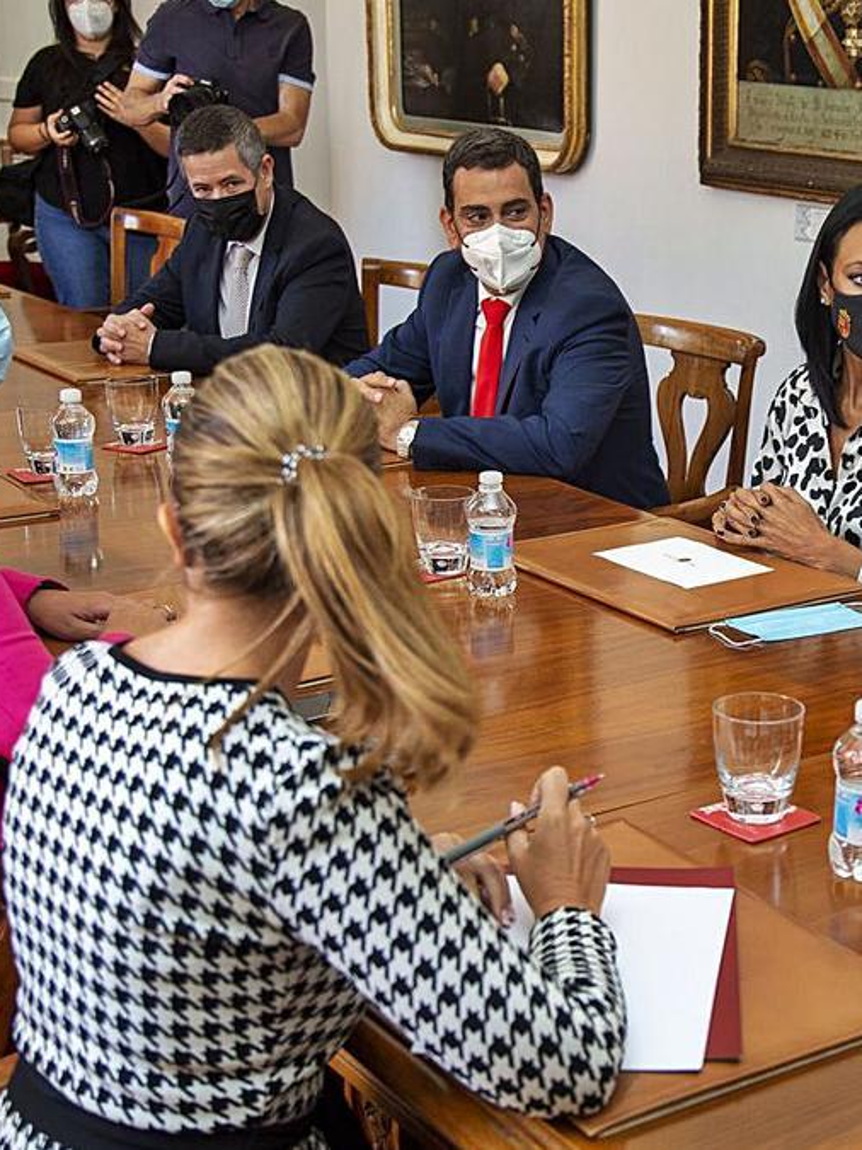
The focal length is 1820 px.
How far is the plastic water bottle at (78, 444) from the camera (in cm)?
290.2
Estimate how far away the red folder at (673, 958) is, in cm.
141.8
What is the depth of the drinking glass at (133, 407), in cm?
329.5
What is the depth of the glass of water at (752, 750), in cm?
174.5
